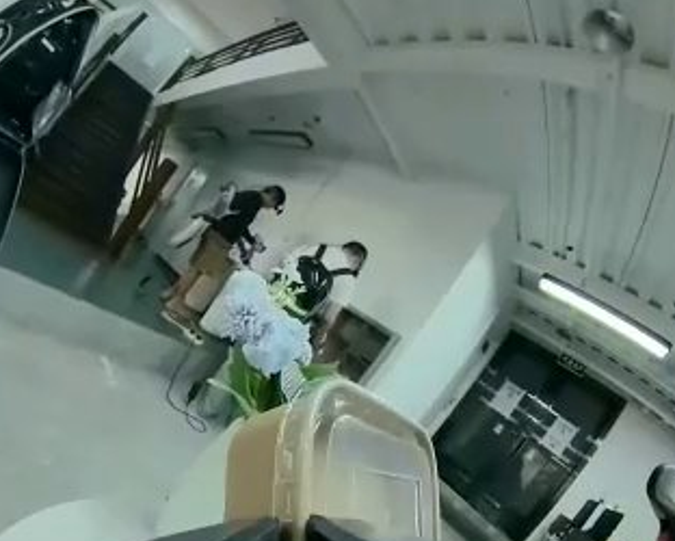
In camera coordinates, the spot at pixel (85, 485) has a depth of 0.87 metres.
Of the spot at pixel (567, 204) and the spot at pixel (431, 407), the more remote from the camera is the spot at pixel (431, 407).
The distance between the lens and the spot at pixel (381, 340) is 2.57 metres.
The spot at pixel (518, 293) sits 4.11 metres from the camera.
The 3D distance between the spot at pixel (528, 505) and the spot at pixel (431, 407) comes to 2.21 metres.
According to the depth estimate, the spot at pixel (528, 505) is 3.55 metres from the camera.
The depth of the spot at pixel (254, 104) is 4.28 metres.
